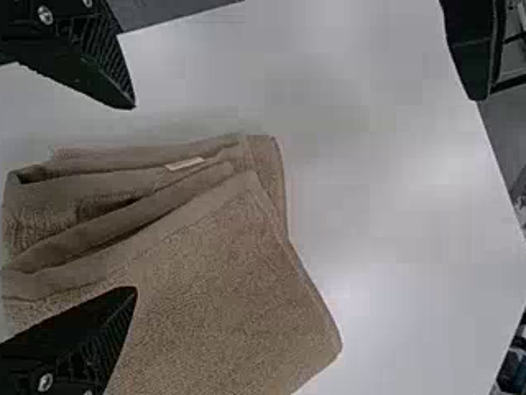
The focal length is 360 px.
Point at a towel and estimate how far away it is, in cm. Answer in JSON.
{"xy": [211, 272], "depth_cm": 25.8}
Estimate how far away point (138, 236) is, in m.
0.229
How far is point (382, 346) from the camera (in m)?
0.385
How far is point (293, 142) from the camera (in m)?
0.340
